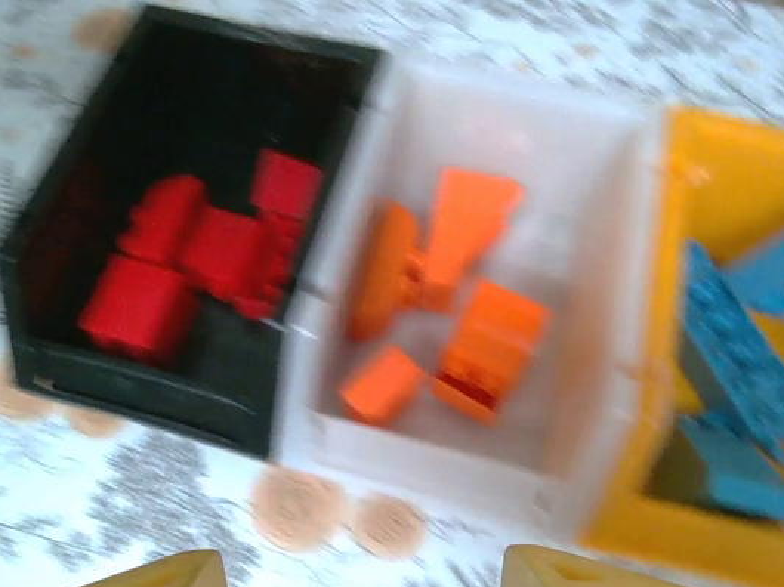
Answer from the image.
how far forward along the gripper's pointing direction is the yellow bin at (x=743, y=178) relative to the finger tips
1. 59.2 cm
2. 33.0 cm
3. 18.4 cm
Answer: 3
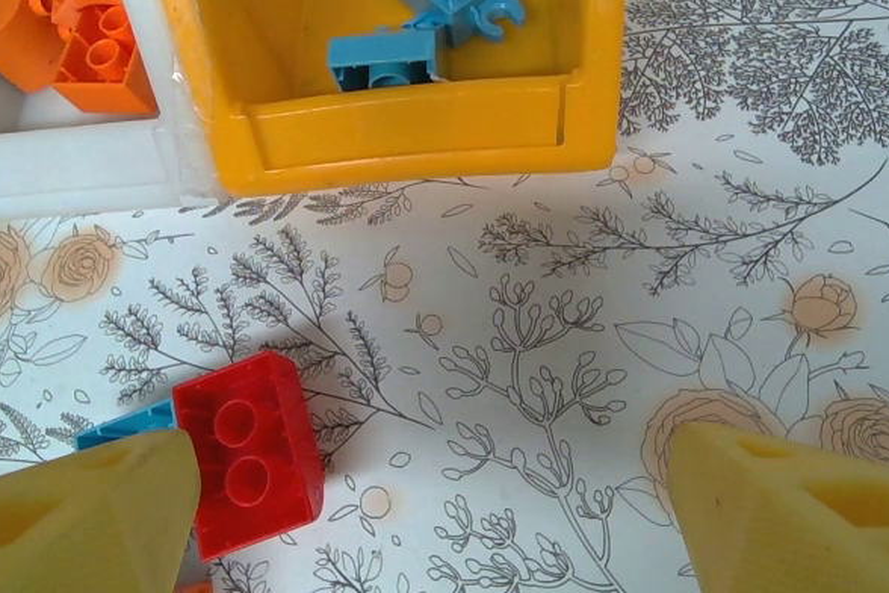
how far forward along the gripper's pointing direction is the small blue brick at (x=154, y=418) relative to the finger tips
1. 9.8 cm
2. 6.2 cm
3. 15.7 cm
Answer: 2
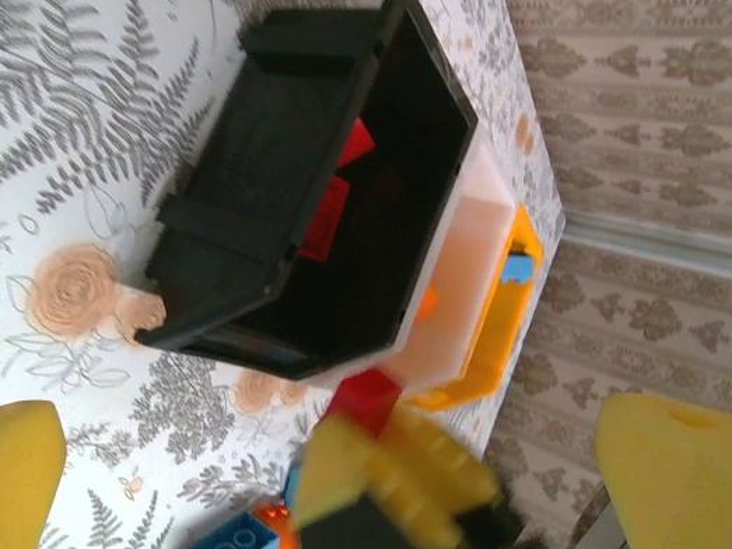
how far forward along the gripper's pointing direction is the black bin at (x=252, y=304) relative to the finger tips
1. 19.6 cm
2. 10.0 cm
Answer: 2
